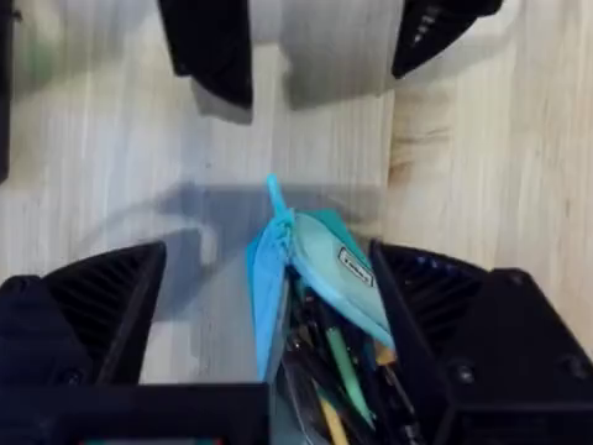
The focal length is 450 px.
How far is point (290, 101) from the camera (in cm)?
34.4
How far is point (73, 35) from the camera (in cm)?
33.5
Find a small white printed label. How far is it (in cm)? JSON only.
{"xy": [346, 257], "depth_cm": 30.8}
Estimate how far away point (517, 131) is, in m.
0.351
